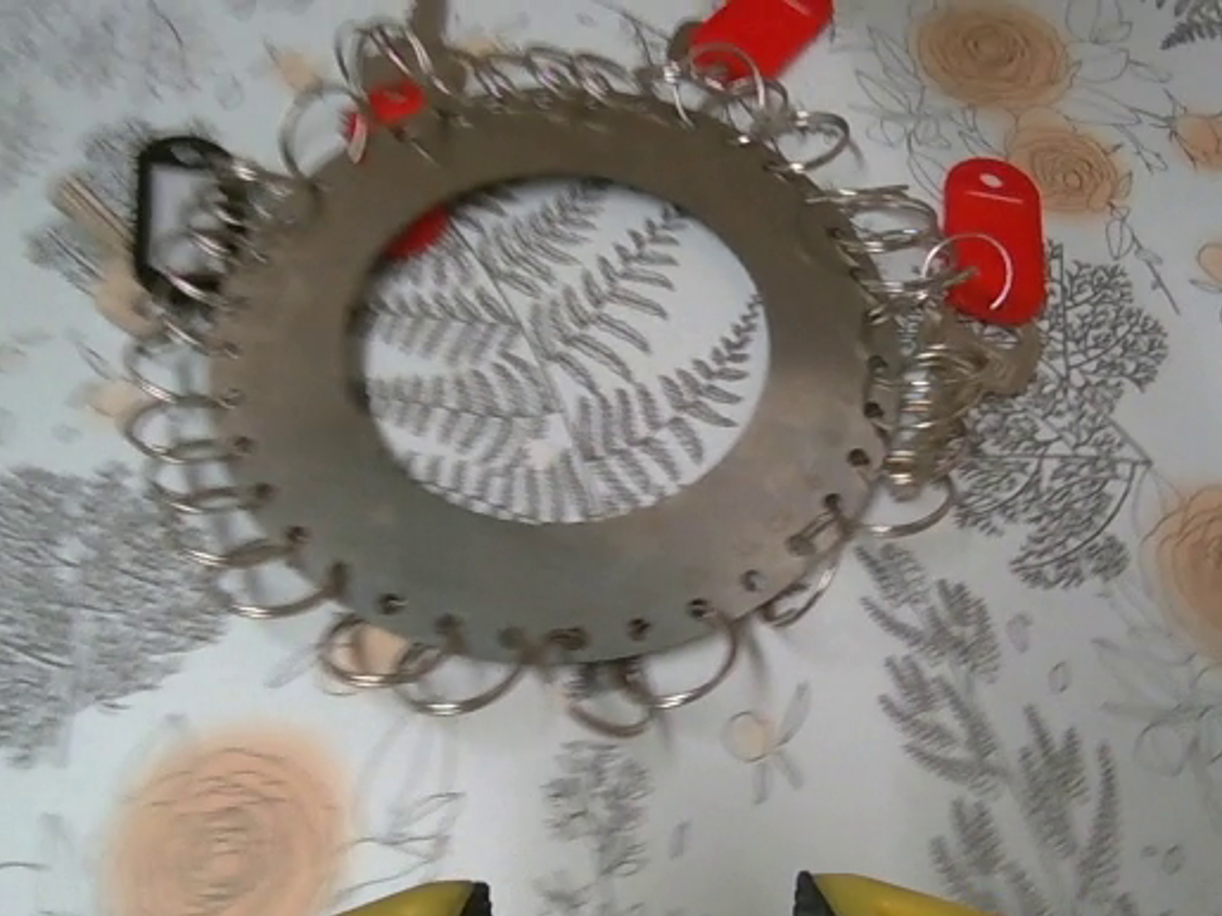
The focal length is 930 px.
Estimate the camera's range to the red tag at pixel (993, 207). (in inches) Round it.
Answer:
~8 inches
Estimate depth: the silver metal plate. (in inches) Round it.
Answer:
~7 inches
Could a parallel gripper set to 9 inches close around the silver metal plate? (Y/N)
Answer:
Y
